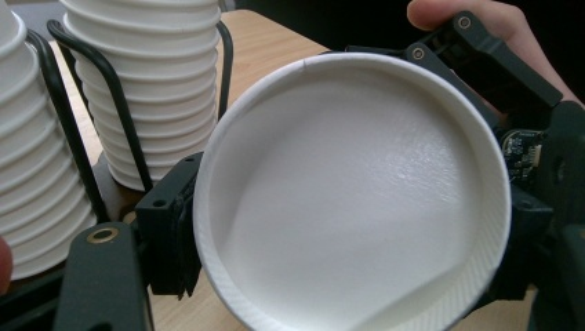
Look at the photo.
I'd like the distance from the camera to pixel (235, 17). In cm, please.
57.9 centimetres
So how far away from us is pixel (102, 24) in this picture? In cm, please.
15.0 centimetres
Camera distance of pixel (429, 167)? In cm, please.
8.3 centimetres
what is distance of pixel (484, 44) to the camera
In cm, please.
11.5 centimetres
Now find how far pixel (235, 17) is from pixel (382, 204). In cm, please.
59.5 centimetres
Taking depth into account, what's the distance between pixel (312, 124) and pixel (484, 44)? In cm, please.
8.5 centimetres
